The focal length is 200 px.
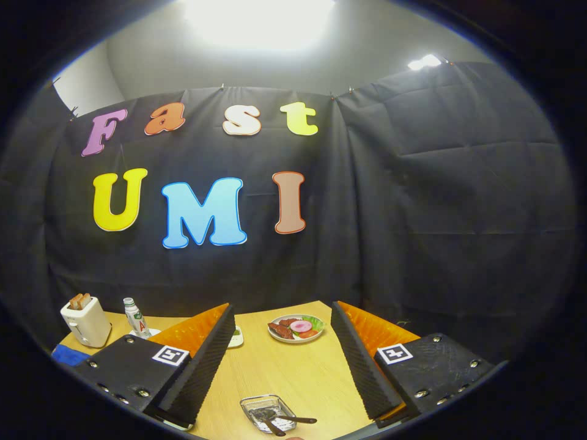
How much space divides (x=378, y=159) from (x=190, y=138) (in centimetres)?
80.9

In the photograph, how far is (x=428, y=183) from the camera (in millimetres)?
654

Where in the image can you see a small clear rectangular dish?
[267,411]

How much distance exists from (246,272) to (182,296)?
0.930ft

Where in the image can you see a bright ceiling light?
(257, 21)

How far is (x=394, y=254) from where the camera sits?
774mm

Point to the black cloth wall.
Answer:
(440, 214)

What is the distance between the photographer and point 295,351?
17.88 inches

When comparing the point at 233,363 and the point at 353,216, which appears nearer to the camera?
the point at 233,363

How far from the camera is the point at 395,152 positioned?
748 millimetres

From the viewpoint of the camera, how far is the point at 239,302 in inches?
28.51

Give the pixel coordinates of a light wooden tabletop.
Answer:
(299, 373)

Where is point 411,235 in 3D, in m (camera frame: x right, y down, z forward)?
(0.482, 0.068, 0.719)

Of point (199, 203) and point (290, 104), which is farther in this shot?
point (290, 104)

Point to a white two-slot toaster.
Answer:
[85, 322]

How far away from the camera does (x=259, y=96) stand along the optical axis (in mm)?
772

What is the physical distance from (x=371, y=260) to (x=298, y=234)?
0.367 metres

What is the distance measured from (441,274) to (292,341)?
62.3cm

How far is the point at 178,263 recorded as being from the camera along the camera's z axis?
640mm

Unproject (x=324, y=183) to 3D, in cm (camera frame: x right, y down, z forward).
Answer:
(14.5, -19.5, 89.9)

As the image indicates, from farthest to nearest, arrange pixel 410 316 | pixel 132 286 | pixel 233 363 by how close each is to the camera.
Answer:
pixel 410 316 > pixel 132 286 > pixel 233 363

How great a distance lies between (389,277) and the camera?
2.560 ft
